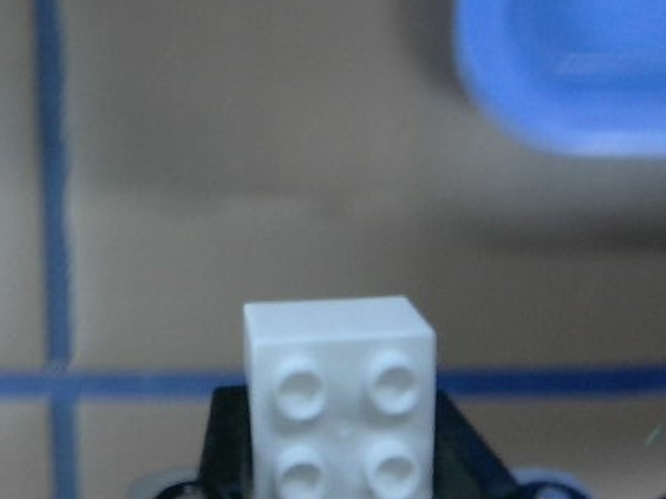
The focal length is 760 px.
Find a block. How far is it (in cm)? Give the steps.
Position in the image: (337, 370)
Edges: (251, 408), (432, 399)
Size in pixels = sqrt((432 - 251)^2 + (408 - 399)^2) = 181 px
Real size ≈ 3.3 cm
Distance = focal length * real size / size in pixels = 760 * 3.3 / 181 = 13.9 cm
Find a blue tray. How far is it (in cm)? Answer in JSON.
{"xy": [629, 4], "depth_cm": 24.4}
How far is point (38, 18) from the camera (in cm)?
26.1
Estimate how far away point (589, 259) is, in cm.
25.5
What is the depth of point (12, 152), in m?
0.267
